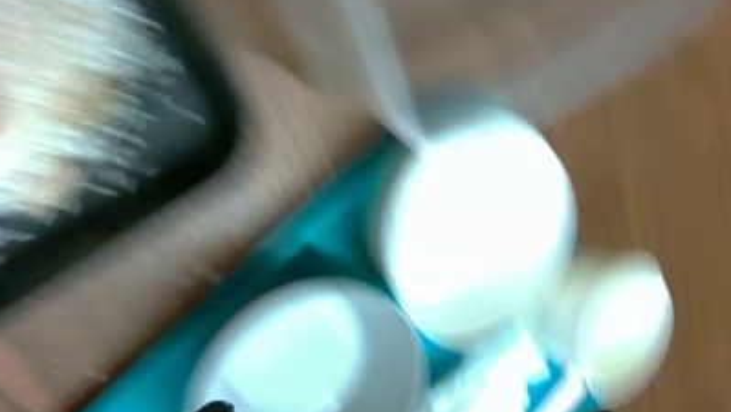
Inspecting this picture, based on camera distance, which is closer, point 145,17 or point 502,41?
point 145,17

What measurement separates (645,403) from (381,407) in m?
0.326

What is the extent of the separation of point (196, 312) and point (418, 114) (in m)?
0.148

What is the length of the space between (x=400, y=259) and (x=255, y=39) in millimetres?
121

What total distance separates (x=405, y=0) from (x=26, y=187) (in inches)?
7.52

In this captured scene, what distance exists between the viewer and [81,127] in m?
0.244

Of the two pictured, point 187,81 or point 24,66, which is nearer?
point 24,66

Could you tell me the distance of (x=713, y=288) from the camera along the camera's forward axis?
53.1cm

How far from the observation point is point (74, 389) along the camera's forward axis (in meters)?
0.275

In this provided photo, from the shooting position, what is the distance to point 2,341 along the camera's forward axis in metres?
0.256

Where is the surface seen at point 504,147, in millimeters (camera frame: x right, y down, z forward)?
(74, -31, 308)

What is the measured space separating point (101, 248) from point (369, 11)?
0.165 meters

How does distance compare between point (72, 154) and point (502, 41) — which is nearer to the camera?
point (72, 154)

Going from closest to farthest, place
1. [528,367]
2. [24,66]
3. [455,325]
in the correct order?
[24,66]
[455,325]
[528,367]

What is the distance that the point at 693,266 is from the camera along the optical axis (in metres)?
0.503

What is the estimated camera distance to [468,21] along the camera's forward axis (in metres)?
0.324

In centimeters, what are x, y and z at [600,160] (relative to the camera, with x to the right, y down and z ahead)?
(16.5, -3.2, 40.7)

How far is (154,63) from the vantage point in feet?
0.833

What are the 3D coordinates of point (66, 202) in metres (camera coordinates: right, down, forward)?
(-0.120, -0.001, 0.251)

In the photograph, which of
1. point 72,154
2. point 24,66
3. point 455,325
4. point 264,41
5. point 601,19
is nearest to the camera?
point 24,66

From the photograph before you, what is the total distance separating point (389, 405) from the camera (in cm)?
32.2

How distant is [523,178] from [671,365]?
1.072ft

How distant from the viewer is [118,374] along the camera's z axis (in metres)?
0.283
